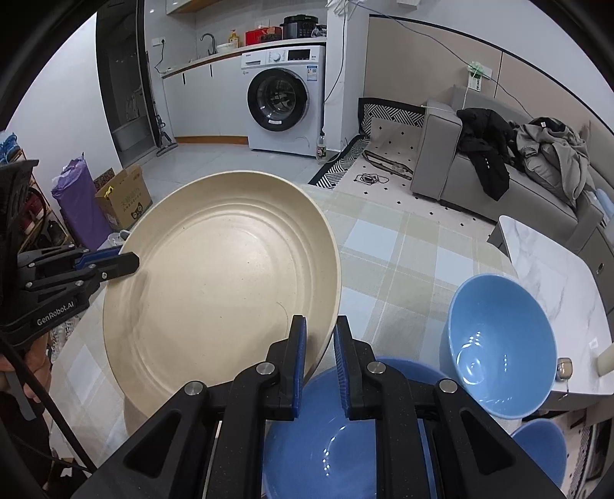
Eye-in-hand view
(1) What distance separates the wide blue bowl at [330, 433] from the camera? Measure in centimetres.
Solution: roughly 20.3 centimetres
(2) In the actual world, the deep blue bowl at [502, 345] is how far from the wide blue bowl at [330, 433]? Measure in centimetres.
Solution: roughly 26.8 centimetres
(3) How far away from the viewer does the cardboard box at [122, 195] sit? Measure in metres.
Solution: roughly 1.094 metres
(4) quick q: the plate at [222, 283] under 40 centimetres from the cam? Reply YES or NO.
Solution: YES
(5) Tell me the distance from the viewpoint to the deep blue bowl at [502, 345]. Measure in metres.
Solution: roughly 0.249 metres
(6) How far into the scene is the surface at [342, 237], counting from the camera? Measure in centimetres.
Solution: roughly 42.6 centimetres
